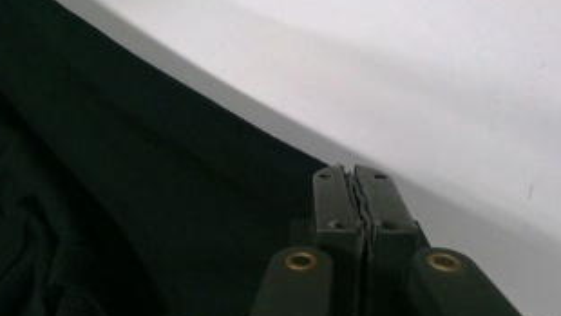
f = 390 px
I need the depth offset of the garment at <107, 176> relative to point <234, 221>, please. Give it in mm. Just the number.
33
I need the depth offset of point <339, 22> relative to point <209, 239>, please. Give it in mm. Just the number.
44
I need the depth offset of point <295, 125> relative to point <496, 289>, please. Give it in mm. Just the number.
149
I need the depth offset of point <55, 8> relative to point <489, 177>, please. Give it in mm. Just the number.
109
